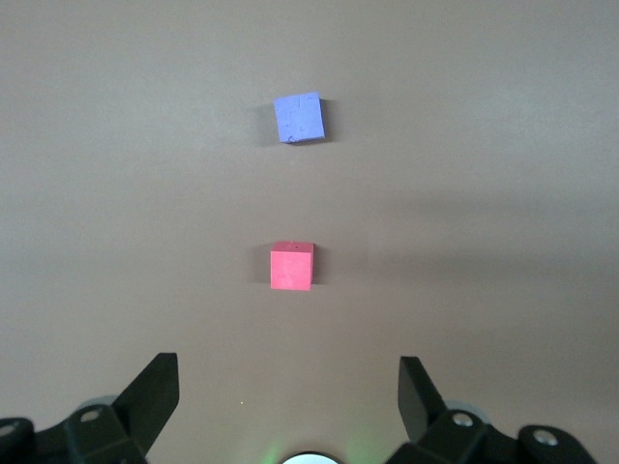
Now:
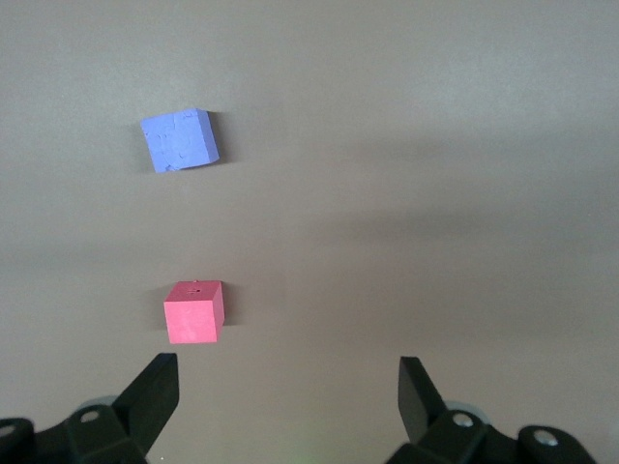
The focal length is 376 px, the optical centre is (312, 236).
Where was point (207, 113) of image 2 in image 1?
[319, 100]
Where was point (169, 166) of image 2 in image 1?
[291, 137]
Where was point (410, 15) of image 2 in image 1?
[494, 27]
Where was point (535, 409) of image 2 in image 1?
[594, 396]
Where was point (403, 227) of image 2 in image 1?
[476, 207]
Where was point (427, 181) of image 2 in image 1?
[499, 167]
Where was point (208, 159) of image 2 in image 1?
[322, 133]
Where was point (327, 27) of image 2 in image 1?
[423, 35]
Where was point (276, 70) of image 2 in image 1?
[378, 67]
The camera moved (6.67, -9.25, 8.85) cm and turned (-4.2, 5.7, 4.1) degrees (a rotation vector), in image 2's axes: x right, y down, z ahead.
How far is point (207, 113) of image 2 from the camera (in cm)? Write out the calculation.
Same point in image 1: (319, 100)
Lens distortion: small
With the camera's turn undone = (319, 100) rotated by (4.2, -5.7, -4.1) degrees = (270, 68)
Shift in x = 270 − 207 = 63 px
Pixels from centre = 270 − 312 = -42 px
Depth = (focal length × move right − pixels from centre × move ahead) ÷ shift = (376 × 6.67 − (-42) × 8.85) ÷ 63 = (2507.92 − (-371.7)) ÷ 63 = 2879.62 ÷ 63 = 45.7 cm
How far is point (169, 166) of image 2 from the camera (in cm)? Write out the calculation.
Same point in image 1: (291, 137)
Lens distortion: small
With the camera's turn undone = (291, 137) rotated by (4.2, -5.7, -4.1) degrees = (244, 109)
Shift in x = 244 − 169 = 75 px
Pixels from centre = 244 − 312 = -68 px
Depth = (focal length × move right − pixels from centre × move ahead) ÷ shift = (376 × 6.67 − (-68) × 8.85) ÷ 75 = (2507.92 − (-601.8)) ÷ 75 = 3109.72 ÷ 75 = 41.5 cm
